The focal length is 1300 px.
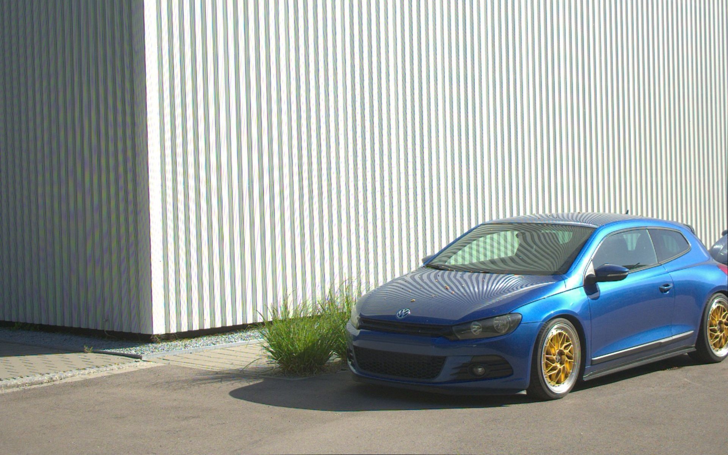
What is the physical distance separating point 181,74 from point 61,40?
1.74 m

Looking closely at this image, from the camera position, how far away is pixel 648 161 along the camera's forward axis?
19.6m

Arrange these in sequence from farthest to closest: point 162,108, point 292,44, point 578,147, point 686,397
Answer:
point 578,147 > point 292,44 > point 162,108 > point 686,397

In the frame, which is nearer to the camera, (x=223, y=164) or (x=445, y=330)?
(x=445, y=330)

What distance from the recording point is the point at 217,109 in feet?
44.5

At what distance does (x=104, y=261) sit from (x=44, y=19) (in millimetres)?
2762

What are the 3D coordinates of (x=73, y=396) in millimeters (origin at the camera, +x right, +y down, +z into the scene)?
(-2327, 1392, 10493)

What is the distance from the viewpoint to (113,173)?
13468 mm

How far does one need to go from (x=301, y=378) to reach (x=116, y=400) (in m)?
1.67

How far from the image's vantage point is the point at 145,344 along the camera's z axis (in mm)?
13287

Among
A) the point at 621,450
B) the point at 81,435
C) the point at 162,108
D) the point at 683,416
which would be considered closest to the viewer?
the point at 621,450

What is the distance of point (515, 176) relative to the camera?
17248 mm

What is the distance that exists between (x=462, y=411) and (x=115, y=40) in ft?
19.8

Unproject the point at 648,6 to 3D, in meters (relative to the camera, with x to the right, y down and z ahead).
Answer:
(4.32, -3.24, 19.58)

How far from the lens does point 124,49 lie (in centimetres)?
1333

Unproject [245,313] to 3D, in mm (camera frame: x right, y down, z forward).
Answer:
(-1233, 961, 13803)

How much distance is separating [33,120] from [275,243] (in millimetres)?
3067

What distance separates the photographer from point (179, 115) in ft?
43.2

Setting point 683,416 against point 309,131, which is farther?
point 309,131

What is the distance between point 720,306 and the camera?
1160cm

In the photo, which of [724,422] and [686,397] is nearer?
[724,422]

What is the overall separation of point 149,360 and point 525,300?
4210 mm

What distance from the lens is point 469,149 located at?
1656 cm
